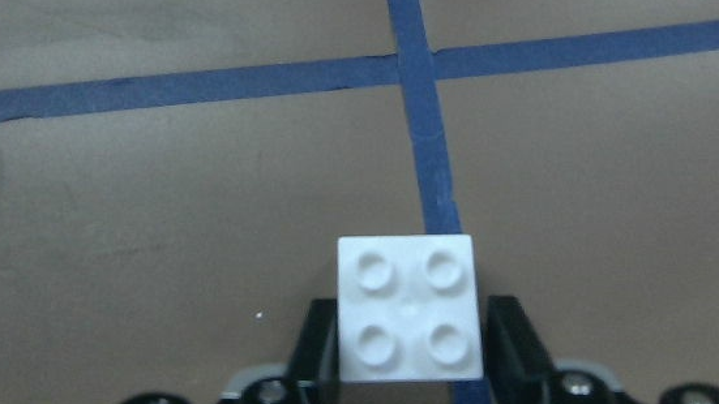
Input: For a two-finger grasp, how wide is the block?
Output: 3.2 cm.
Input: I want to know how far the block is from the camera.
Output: 13.9 cm.
